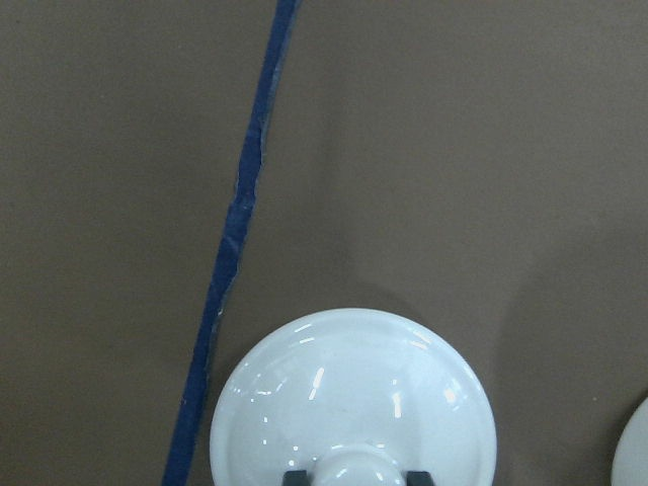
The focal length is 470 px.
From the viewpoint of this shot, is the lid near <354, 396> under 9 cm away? No.
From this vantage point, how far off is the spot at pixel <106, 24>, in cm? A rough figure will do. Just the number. 18
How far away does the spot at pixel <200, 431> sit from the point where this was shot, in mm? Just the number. 189
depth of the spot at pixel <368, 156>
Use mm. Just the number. 184
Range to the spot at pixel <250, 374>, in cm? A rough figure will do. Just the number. 17
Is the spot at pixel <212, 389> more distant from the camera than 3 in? Yes.
